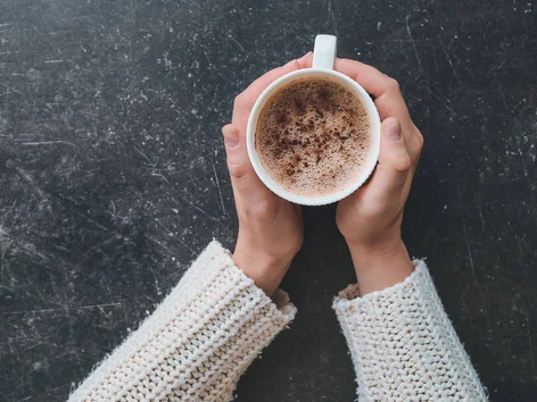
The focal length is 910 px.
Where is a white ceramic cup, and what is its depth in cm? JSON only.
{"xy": [344, 81], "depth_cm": 60.8}
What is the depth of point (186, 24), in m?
0.723
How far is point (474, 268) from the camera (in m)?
0.731
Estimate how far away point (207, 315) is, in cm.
65.2
